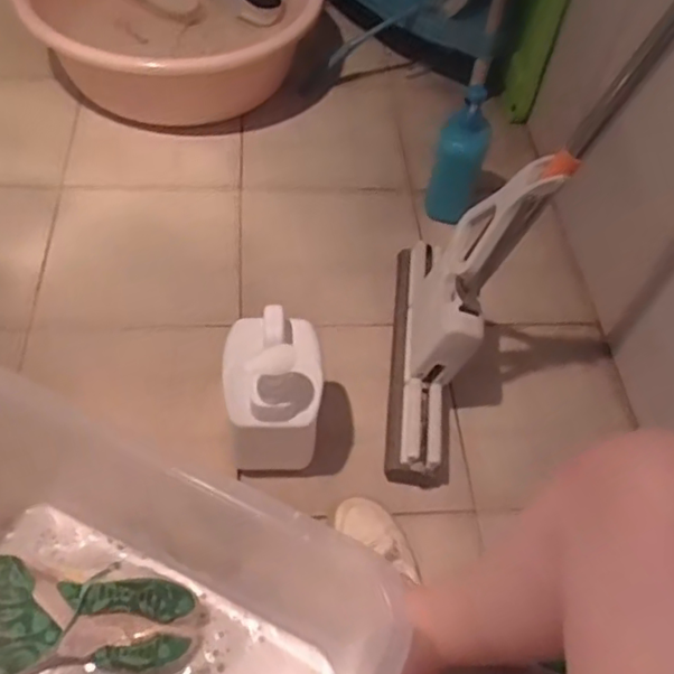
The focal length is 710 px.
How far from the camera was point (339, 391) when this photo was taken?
38.58 inches

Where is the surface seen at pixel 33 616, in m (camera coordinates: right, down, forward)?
(-0.293, 0.269, 0.681)

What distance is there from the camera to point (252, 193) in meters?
1.19

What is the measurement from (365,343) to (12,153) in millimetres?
711

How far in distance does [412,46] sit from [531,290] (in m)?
0.61

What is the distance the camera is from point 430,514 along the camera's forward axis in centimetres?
88.5

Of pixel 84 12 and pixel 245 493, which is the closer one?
pixel 245 493

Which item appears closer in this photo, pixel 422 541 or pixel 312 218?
pixel 422 541

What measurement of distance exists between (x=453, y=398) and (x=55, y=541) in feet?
1.81

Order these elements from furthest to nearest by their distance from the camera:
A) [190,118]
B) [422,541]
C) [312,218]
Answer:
[190,118] → [312,218] → [422,541]

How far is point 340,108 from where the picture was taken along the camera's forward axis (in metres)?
1.42

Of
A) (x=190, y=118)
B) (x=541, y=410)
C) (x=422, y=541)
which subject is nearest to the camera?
(x=422, y=541)

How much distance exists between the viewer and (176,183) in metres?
1.21

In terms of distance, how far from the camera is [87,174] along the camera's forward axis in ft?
3.98

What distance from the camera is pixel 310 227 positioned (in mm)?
1155

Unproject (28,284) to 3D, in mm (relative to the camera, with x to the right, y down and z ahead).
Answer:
(-462, -78, 1058)

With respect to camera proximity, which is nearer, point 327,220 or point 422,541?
point 422,541

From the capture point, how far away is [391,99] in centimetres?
138.9

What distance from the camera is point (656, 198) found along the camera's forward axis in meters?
1.06

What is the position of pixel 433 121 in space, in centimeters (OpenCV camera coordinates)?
(18.3, -40.7, 133.7)

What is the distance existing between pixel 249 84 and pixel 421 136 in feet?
1.08

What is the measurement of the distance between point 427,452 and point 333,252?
389 mm

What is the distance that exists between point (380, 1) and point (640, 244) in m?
0.67
